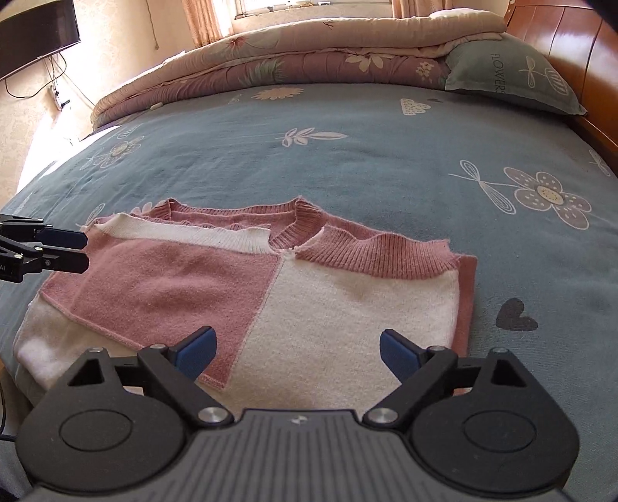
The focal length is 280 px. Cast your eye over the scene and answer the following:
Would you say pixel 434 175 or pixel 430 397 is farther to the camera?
pixel 434 175

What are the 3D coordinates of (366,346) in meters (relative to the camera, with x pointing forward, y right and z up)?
(0.193, 0.048, -0.057)

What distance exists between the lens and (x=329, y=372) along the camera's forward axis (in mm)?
183

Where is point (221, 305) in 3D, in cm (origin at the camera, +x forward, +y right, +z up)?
(21.8, -6.0, -3.1)

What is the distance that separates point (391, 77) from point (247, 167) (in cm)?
61.8

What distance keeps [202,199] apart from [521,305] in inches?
15.43

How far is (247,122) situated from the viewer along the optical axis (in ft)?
1.878

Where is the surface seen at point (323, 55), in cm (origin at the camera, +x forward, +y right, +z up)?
(73.8, 8.0, 67.2)

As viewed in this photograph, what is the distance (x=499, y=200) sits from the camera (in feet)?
0.954

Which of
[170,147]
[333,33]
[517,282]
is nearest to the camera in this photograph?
[517,282]

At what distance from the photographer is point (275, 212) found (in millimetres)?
315

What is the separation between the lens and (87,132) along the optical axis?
4.831 feet

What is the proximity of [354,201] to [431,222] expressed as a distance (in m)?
0.089

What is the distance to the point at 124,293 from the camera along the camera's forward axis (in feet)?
0.771

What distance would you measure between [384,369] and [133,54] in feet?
9.086

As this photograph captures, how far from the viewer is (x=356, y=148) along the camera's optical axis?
1.348 ft

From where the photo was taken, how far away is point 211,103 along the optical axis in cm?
77.5

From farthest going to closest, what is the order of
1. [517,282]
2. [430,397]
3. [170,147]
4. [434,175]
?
1. [170,147]
2. [434,175]
3. [517,282]
4. [430,397]

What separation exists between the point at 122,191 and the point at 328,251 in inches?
16.49

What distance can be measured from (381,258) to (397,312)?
0.164 feet

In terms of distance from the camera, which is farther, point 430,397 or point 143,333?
point 143,333

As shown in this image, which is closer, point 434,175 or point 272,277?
point 272,277

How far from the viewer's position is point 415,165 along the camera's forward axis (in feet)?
1.187
